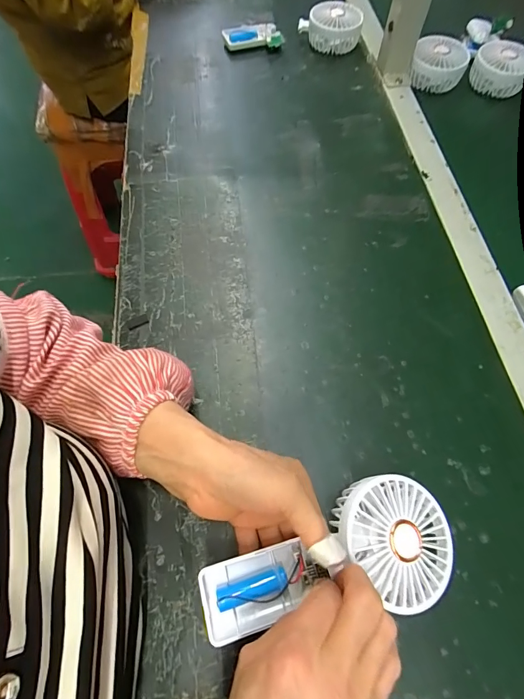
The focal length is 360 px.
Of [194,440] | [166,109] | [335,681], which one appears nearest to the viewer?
[335,681]

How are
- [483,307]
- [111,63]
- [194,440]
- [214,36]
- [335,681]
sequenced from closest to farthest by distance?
[335,681] → [194,440] → [483,307] → [214,36] → [111,63]

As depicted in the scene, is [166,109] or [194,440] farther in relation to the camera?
[166,109]

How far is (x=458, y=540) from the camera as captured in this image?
0.303m

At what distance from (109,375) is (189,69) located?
58.9cm

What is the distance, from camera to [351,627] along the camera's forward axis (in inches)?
7.35

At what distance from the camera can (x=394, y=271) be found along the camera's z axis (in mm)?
421

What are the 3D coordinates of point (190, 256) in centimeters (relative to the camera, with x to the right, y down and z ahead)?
(-8.4, -11.0, 42.8)

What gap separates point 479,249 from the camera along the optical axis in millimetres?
437

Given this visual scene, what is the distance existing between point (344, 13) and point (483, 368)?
62.8 cm

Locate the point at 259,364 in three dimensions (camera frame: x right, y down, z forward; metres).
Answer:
(-0.003, 0.015, 0.369)

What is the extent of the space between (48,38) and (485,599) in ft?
3.629

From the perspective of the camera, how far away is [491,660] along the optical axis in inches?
10.61

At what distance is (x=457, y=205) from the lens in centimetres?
46.7

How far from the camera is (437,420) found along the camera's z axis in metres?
0.344

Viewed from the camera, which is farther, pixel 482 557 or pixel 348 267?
pixel 348 267

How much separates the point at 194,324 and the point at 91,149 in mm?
770

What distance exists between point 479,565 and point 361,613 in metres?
0.167

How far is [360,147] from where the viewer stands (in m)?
0.515

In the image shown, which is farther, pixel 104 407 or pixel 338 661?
pixel 104 407

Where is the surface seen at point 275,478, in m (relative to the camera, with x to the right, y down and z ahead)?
(0.008, 0.080, 0.223)

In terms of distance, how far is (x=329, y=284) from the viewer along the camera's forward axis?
41.1 cm

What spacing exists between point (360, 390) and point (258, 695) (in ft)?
0.799
